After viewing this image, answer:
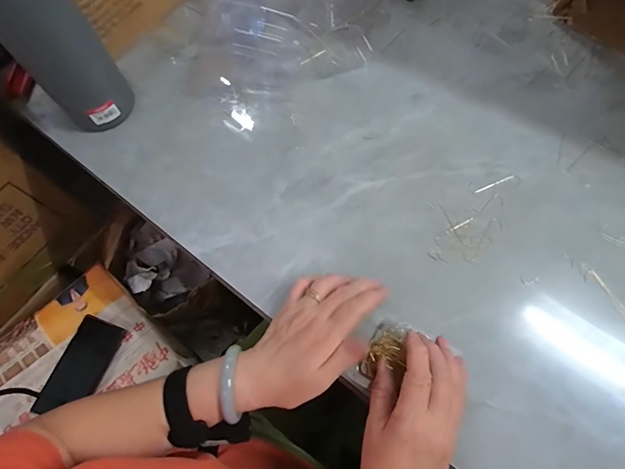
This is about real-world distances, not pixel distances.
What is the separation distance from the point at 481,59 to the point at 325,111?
0.229 metres

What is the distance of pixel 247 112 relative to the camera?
48.8cm

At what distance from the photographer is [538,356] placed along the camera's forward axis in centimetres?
37.9

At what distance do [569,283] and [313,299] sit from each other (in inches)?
10.71

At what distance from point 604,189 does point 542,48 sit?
0.718ft

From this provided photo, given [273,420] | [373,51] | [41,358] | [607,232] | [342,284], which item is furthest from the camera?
[41,358]

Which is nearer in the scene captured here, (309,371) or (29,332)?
(309,371)

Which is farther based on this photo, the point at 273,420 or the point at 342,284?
the point at 273,420

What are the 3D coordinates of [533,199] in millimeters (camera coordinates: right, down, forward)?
(254, -40, 438)

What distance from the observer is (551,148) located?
0.463 m

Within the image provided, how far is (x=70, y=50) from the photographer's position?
0.414 meters

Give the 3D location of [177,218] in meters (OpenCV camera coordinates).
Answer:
(-0.158, -0.019, 0.446)

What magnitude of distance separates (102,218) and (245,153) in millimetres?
502

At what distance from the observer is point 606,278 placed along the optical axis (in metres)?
0.406

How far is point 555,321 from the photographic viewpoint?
0.389m

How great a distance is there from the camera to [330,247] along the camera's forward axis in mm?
427

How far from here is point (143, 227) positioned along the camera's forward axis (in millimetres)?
781

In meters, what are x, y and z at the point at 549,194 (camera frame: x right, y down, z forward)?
(0.273, -0.046, 0.440)

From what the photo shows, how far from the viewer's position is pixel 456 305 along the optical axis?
0.398m

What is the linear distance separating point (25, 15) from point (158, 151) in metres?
0.178

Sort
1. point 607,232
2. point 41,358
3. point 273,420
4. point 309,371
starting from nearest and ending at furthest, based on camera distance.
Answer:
point 309,371 → point 607,232 → point 273,420 → point 41,358

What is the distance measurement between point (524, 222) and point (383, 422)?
26.9cm

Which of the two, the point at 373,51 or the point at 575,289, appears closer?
the point at 575,289
